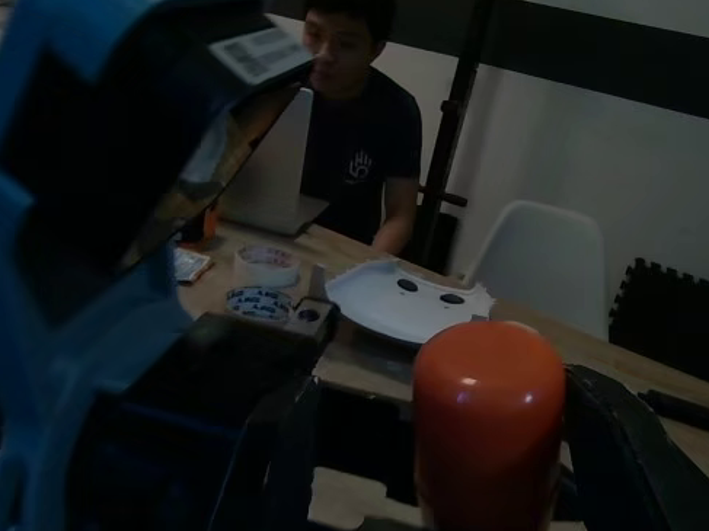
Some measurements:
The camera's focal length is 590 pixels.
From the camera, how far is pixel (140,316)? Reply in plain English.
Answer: From where the picture was taken, pixel (140,316) is about 0.148 m away.
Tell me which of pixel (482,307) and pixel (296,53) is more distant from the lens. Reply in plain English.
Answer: In terms of distance to the camera, between pixel (482,307) and pixel (296,53) the larger belongs to pixel (482,307).
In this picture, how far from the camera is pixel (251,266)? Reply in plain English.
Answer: Pixel (251,266) is at a depth of 0.779 m.
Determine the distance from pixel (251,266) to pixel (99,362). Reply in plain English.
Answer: A string stretched from pixel (251,266) to pixel (99,362) would measure 0.655 m.
